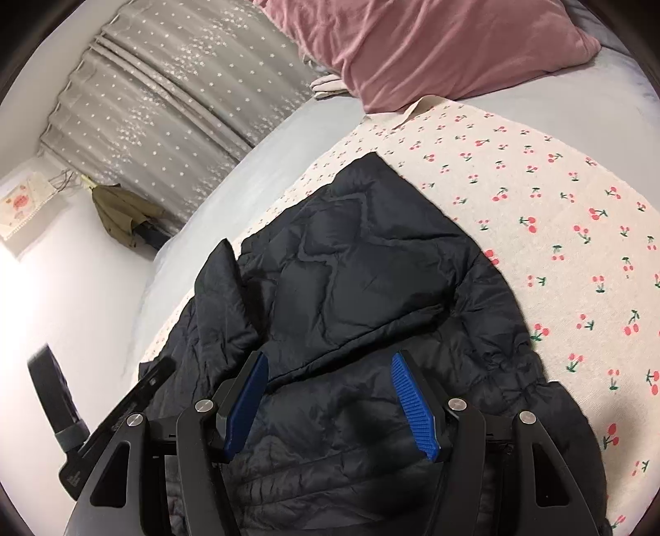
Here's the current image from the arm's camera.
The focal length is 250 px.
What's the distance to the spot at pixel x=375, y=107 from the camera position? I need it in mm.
383

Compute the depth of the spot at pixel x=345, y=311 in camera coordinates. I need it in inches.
6.9

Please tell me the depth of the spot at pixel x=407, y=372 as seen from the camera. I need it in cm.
9.3

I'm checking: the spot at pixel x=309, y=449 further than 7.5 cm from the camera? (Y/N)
Y

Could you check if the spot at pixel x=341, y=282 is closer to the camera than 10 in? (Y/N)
Y

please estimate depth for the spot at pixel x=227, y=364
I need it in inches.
8.4

